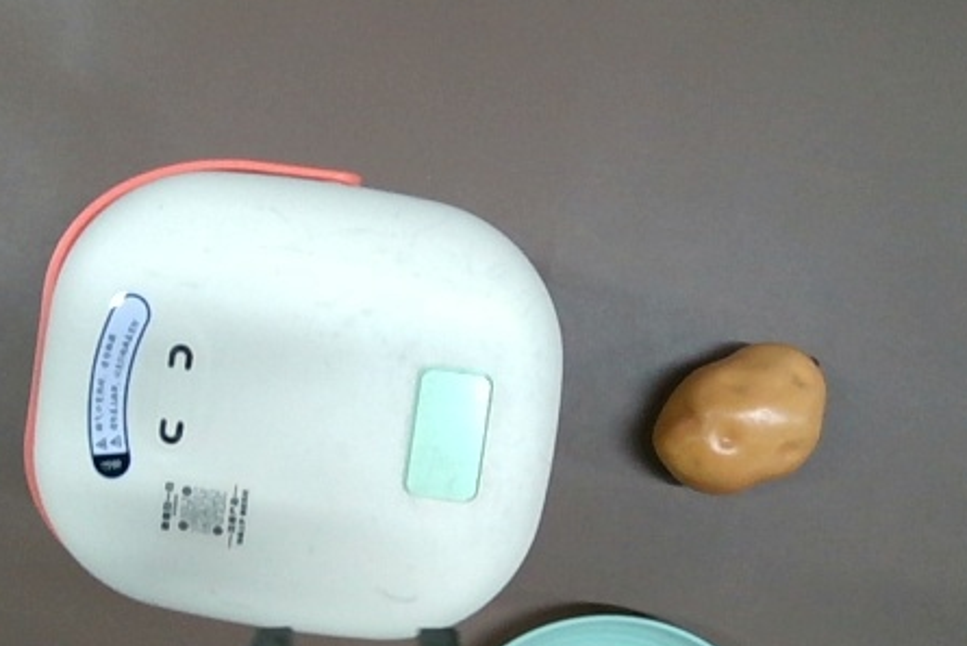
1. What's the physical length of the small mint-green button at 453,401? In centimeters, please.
~4.4 cm
